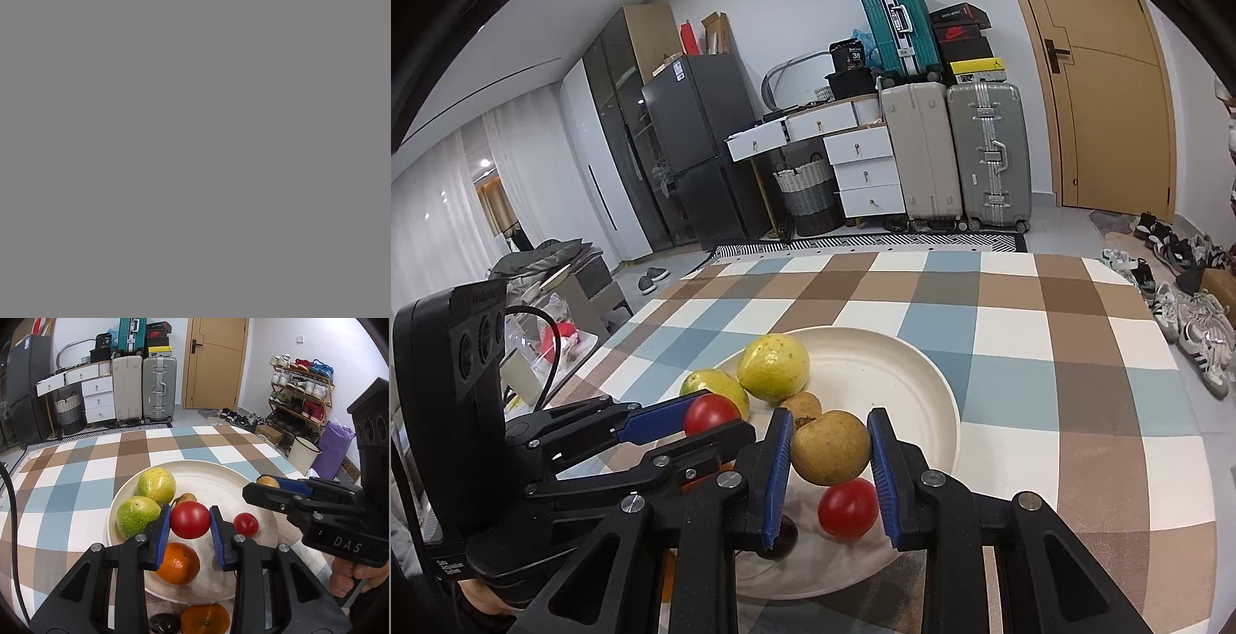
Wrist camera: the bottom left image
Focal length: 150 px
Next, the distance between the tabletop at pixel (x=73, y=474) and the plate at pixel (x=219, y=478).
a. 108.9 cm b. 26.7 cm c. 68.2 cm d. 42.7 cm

b

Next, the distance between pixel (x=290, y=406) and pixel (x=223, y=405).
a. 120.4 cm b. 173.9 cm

a

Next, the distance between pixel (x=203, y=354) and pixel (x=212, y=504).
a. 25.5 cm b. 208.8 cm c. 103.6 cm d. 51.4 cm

b

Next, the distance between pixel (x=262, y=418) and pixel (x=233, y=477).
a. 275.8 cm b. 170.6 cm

b

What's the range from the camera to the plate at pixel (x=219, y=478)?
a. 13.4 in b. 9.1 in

b

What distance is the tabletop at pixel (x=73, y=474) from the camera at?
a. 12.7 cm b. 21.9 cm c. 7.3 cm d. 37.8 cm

b

